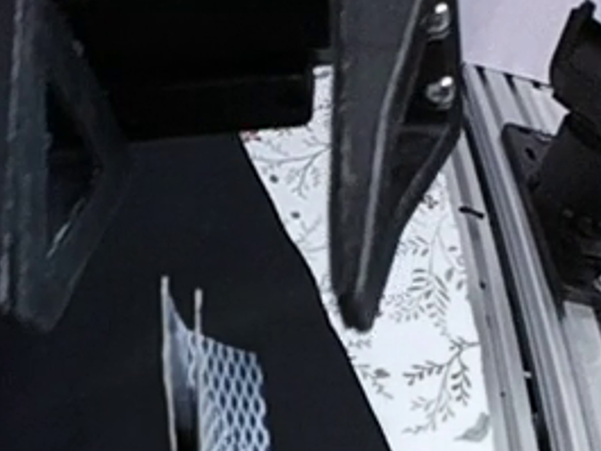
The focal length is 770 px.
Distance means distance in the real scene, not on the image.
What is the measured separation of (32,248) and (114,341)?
0.723 feet

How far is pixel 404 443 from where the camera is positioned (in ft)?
1.145

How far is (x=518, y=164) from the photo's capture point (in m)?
0.568

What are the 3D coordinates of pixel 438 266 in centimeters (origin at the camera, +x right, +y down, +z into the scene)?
(8.3, 2.3, 46.1)

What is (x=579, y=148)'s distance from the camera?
1.631 ft

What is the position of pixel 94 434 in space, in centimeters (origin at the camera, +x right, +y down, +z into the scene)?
(-8.7, 8.8, 31.1)

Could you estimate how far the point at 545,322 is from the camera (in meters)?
0.445

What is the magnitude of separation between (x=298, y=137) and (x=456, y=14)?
38.8 centimetres

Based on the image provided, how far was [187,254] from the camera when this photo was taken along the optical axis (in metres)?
0.415

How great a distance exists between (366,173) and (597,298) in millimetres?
385

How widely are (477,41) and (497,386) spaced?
41.6cm

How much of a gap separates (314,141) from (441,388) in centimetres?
21.8

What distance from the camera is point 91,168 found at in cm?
18.3

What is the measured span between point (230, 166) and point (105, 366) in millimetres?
183

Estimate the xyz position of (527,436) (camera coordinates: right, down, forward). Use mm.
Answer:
(118, 104, 376)

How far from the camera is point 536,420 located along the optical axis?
1.283 ft

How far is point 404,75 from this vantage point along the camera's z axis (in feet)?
0.438

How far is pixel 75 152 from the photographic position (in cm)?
18.2
